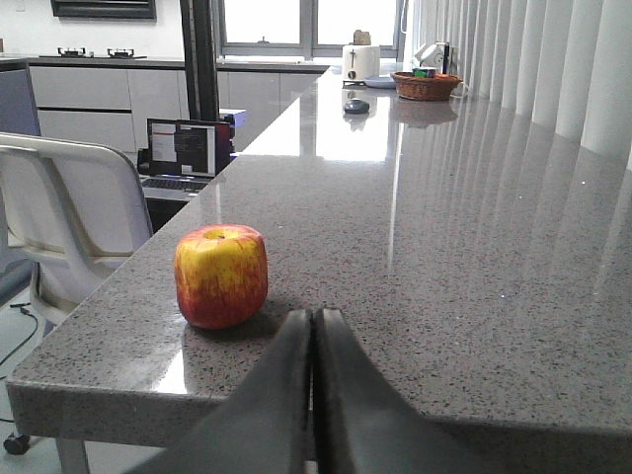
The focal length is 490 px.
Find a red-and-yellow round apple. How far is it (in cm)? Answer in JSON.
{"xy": [220, 264], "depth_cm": 32.4}
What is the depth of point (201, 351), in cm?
32.6
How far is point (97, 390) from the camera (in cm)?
29.1
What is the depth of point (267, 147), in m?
0.95
